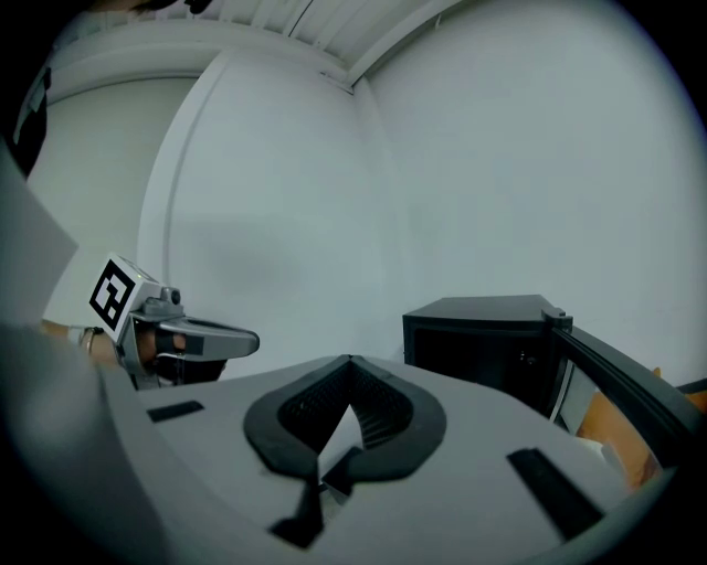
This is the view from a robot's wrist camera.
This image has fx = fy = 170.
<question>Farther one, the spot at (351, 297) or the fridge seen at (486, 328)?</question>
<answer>The spot at (351, 297), by depth.</answer>
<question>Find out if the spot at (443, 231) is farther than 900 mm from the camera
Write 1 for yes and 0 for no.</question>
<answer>0</answer>
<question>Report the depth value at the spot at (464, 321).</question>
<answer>33 cm from the camera.</answer>
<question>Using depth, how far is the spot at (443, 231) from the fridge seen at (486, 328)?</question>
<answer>49 cm or so.</answer>
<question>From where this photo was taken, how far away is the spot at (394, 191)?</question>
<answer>It's 80 cm away.</answer>
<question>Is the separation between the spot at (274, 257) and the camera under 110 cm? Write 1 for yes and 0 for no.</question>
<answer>1</answer>
